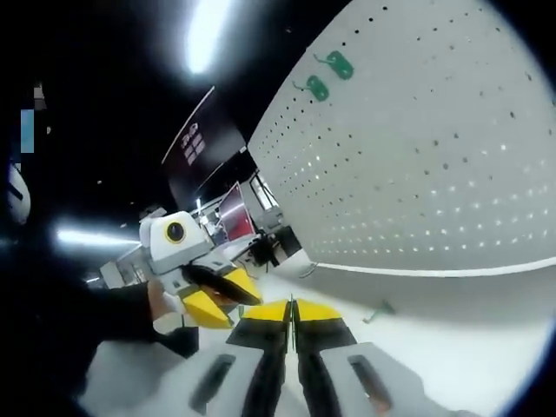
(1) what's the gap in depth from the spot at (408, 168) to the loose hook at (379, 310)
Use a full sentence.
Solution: The depth gap between the spot at (408, 168) and the farther loose hook at (379, 310) is 37mm.
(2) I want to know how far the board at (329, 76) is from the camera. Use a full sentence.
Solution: The camera's distance to the board at (329, 76) comes out to 186mm.
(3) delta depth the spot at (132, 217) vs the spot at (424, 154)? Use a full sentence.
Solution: The spot at (132, 217) is farther from the camera than the spot at (424, 154) by 3599mm.
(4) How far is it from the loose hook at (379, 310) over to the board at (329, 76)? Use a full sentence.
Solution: The loose hook at (379, 310) and the board at (329, 76) sit about 327mm from each other.
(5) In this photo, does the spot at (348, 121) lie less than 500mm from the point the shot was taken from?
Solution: yes
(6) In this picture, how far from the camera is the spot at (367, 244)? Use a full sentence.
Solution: The estimated depth of the spot at (367, 244) from the camera is 291mm.
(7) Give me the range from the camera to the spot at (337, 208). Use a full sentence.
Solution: Looking through the camera, the spot at (337, 208) is about 310mm away.
